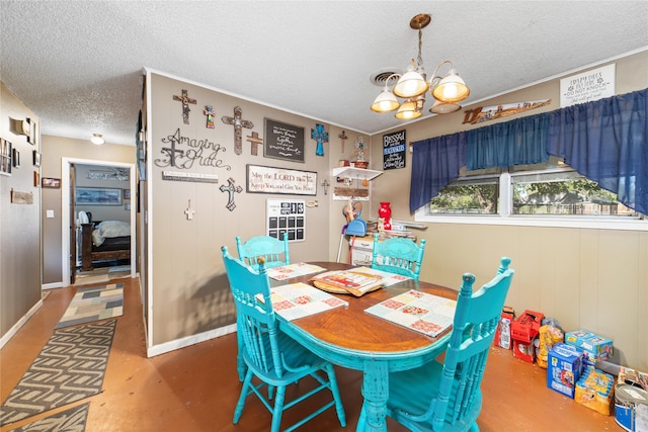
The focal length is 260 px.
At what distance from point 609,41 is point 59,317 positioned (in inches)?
220

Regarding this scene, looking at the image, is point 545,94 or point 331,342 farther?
point 545,94

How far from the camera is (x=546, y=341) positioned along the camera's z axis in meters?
2.07

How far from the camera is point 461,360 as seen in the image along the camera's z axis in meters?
0.84

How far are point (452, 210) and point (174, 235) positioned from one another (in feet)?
9.63

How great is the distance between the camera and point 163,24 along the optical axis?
1.64 meters

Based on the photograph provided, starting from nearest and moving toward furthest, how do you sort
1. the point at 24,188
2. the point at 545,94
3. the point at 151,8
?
1. the point at 151,8
2. the point at 545,94
3. the point at 24,188

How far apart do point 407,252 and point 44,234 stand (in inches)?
201

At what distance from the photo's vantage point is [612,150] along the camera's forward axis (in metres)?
1.92

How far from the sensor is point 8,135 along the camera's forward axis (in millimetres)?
2498

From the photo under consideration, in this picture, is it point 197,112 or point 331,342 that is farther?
point 197,112

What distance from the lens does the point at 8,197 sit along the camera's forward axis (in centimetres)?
248

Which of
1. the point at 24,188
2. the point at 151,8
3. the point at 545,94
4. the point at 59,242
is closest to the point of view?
the point at 151,8

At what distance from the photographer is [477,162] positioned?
2.65 metres

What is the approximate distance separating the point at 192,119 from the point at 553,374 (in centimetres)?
349

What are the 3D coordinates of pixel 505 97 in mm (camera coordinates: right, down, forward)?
(1748, -1139, 2516)

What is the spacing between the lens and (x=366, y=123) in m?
3.48

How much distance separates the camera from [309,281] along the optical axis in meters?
1.74

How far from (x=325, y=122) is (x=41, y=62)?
8.51 feet

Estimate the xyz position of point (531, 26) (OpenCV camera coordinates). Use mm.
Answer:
(1309, -1197, 1653)

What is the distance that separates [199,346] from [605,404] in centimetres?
297

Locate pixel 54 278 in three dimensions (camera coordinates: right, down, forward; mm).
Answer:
(-4088, 951, 3963)

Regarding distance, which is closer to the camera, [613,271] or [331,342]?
[331,342]
